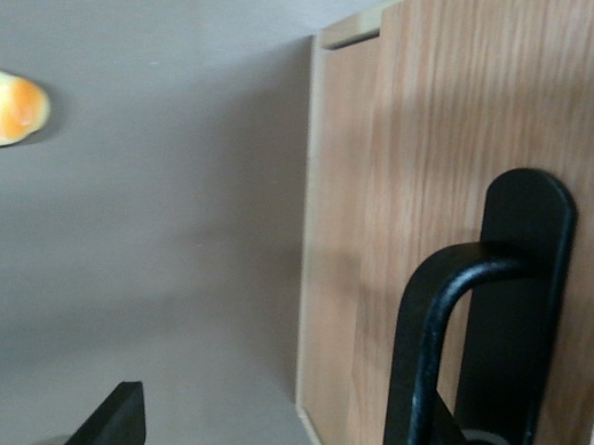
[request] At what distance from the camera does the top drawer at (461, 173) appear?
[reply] I'd estimate 16.1 centimeters.
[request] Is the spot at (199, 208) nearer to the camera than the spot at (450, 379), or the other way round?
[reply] Looks like the spot at (450, 379).
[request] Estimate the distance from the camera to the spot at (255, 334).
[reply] Around 39.0 centimeters.
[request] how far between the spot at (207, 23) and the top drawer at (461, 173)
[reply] Close to 23.7 centimeters.
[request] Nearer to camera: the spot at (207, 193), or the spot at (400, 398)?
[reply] The spot at (400, 398) is in front.
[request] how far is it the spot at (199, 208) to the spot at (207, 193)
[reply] About 1.3 centimeters apart.
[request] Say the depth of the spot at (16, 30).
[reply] It's 28.7 centimeters away.
